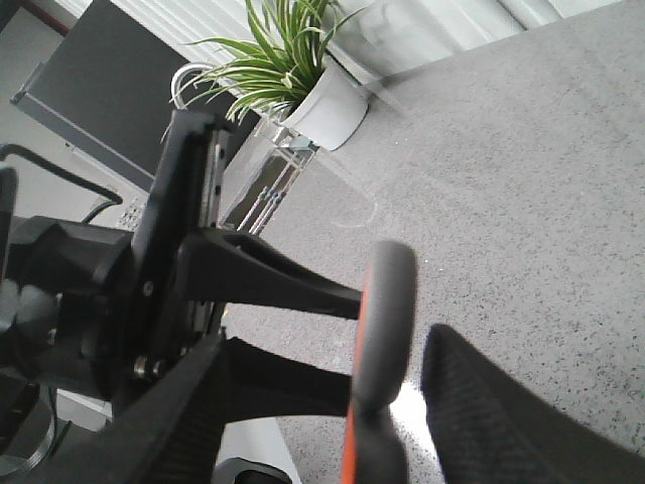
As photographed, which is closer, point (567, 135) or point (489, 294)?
point (489, 294)

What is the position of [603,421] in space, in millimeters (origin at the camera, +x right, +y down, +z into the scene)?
(170, 117, 305)

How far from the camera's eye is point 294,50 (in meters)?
1.001

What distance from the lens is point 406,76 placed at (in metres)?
1.027

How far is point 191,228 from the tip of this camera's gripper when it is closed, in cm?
9.8

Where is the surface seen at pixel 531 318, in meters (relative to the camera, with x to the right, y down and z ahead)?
(0.163, 0.069, 0.395)

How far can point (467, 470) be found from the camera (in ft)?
0.292

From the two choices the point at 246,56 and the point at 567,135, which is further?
the point at 246,56

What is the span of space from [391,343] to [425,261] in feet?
1.507

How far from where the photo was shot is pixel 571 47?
0.583 meters

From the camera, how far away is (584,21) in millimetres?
596

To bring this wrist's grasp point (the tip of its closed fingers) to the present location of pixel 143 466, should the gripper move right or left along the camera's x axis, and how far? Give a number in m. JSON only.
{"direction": "left", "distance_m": 0.025}

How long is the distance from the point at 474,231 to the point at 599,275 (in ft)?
0.539

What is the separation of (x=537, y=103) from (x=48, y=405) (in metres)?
0.560

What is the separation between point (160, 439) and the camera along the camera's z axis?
7.3cm

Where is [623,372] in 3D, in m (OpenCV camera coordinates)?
(0.186, 0.088, 0.312)

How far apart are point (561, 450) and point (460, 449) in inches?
1.17

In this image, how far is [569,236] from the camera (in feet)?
1.356

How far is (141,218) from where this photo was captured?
18.6 centimetres

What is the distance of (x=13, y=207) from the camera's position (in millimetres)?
191

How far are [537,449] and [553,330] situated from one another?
1.117 feet

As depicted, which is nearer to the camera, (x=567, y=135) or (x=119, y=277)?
(x=119, y=277)

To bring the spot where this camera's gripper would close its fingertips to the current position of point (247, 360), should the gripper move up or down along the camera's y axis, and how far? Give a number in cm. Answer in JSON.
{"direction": "down", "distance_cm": 2.0}

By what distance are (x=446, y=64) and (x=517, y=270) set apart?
0.556 meters

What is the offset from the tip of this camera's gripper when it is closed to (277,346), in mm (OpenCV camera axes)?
(-75, 143, 636)

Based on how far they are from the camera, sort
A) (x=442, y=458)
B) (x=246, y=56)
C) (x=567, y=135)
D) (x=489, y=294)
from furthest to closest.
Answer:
(x=246, y=56) → (x=567, y=135) → (x=489, y=294) → (x=442, y=458)

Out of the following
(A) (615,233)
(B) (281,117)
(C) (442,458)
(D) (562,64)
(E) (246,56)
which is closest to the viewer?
(C) (442,458)
